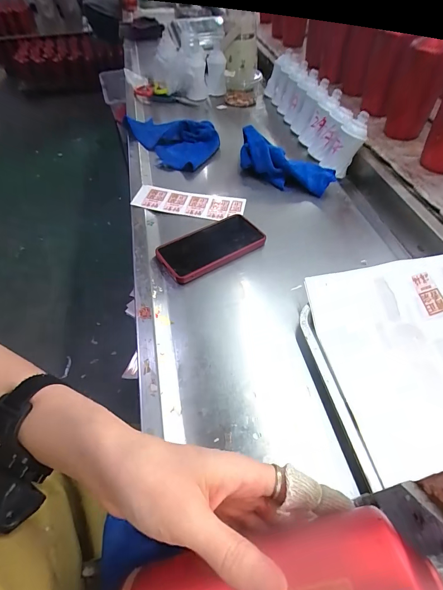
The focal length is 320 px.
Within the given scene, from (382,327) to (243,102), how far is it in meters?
0.85

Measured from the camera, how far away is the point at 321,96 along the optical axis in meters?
0.78

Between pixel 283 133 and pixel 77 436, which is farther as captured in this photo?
pixel 283 133

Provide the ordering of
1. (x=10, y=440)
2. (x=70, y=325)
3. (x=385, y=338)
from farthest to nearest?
1. (x=70, y=325)
2. (x=385, y=338)
3. (x=10, y=440)

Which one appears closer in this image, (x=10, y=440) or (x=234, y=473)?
(x=234, y=473)

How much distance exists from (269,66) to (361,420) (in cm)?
128.7

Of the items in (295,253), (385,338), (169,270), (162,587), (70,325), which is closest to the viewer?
(162,587)

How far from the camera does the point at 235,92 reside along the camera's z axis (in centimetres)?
96.4

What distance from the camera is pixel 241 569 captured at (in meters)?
0.17

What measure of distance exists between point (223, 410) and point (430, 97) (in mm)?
756

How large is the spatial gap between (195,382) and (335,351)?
0.608 feet

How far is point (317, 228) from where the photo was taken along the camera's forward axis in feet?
2.17

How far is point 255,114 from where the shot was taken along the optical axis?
38.82 inches

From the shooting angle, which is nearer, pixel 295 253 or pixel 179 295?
pixel 179 295

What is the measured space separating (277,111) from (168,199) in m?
0.58

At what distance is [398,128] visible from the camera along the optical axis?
29.18 inches

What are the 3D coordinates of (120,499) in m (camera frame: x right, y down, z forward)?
(-0.058, 0.118, 0.186)

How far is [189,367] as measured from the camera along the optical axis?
0.39 metres

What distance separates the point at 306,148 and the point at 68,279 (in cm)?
104.6

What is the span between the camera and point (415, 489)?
22.8 cm

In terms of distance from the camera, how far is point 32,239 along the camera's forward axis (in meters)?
1.55

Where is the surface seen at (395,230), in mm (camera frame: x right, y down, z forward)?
(346, -129, 638)

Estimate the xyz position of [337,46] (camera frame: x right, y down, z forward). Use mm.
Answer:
(317, -683, 882)
